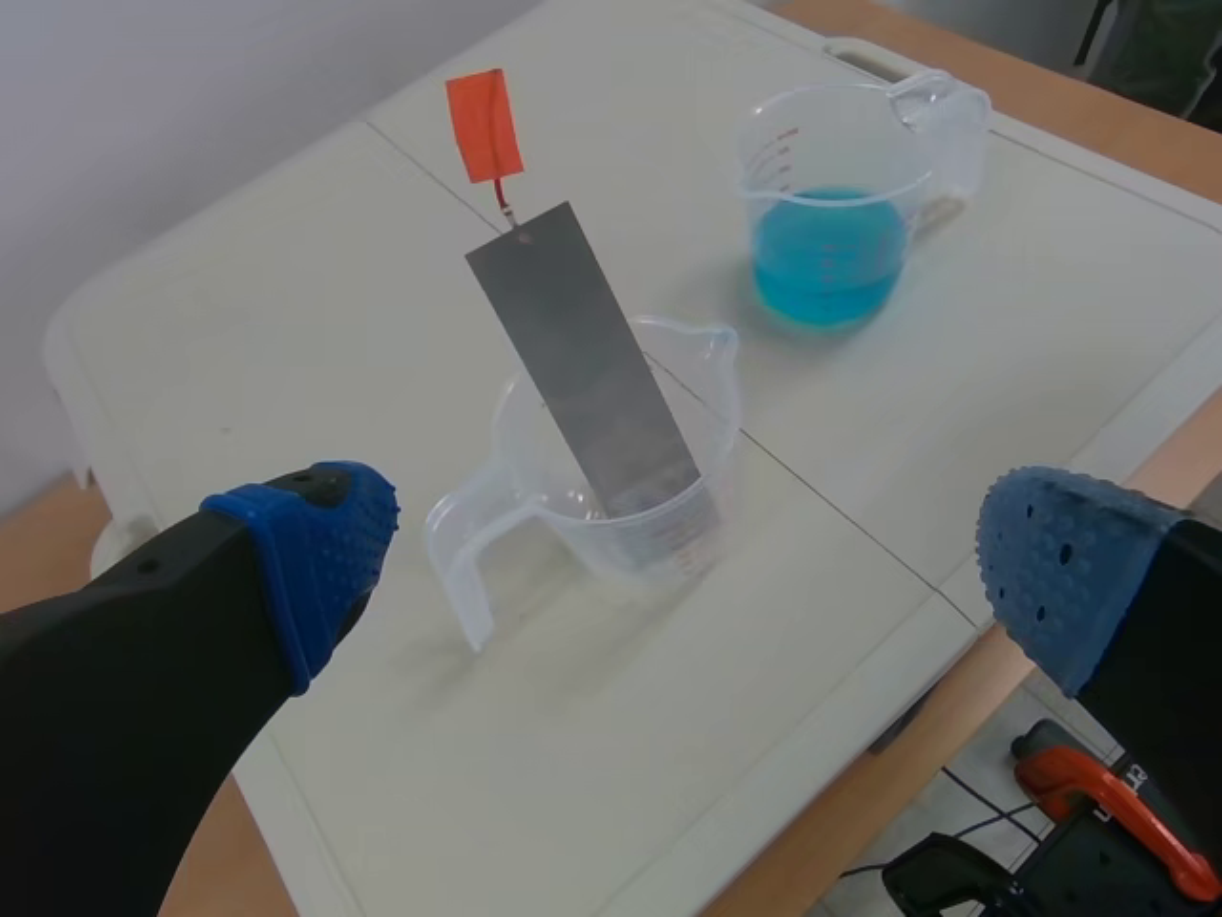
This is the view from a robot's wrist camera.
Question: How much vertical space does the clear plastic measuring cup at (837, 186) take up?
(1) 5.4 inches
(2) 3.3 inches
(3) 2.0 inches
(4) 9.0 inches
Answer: 2

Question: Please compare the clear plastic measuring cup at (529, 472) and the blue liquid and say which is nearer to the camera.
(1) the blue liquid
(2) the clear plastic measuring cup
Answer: 2

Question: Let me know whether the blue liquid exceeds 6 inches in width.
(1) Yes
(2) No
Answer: 2

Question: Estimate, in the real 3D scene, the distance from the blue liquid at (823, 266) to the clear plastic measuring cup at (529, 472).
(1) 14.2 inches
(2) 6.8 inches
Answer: 2

